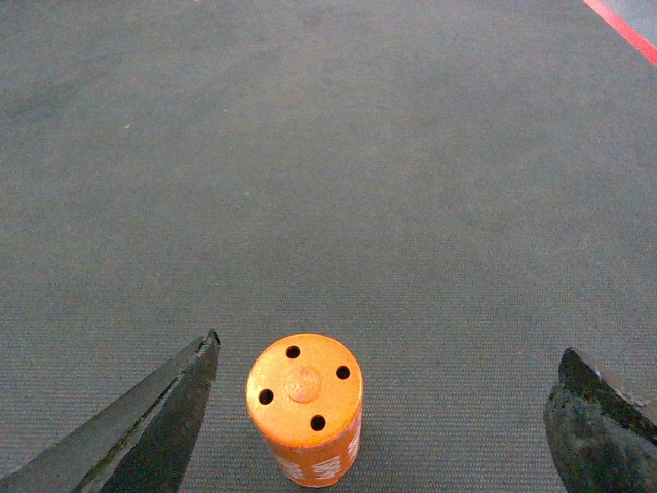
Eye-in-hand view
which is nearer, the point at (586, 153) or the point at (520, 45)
The point at (586, 153)
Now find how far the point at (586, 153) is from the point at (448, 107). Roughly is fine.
149 millimetres
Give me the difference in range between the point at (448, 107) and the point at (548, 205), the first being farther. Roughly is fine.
117 millimetres
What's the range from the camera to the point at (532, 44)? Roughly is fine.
579 millimetres
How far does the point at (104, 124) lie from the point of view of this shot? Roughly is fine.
449 millimetres
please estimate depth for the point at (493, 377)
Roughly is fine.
242 millimetres
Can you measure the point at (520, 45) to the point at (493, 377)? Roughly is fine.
524 millimetres
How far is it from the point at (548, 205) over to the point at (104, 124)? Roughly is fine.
455 millimetres
